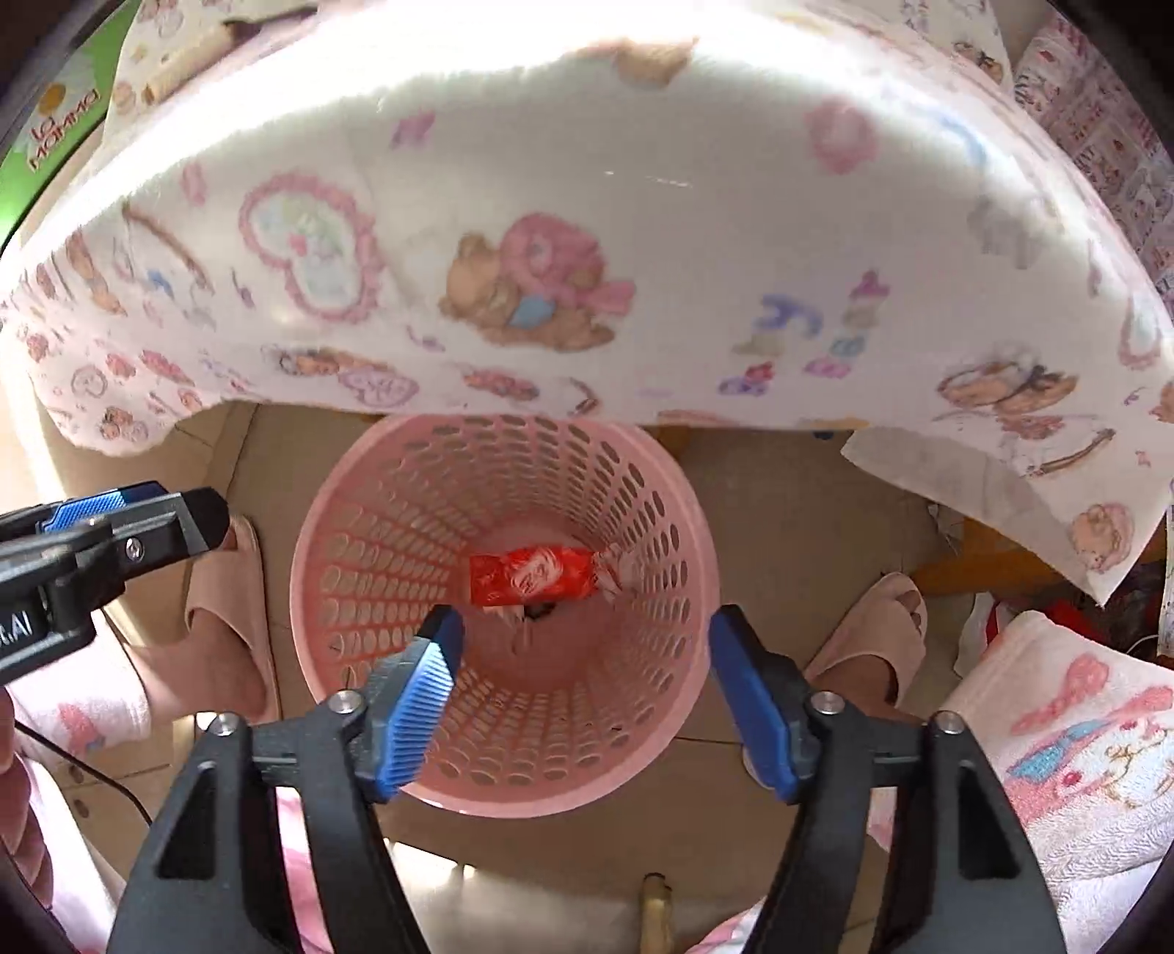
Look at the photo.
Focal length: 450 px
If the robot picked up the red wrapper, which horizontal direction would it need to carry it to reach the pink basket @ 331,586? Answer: left
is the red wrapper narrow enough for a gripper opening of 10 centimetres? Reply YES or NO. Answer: YES
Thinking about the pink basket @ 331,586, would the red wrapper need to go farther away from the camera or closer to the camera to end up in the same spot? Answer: closer
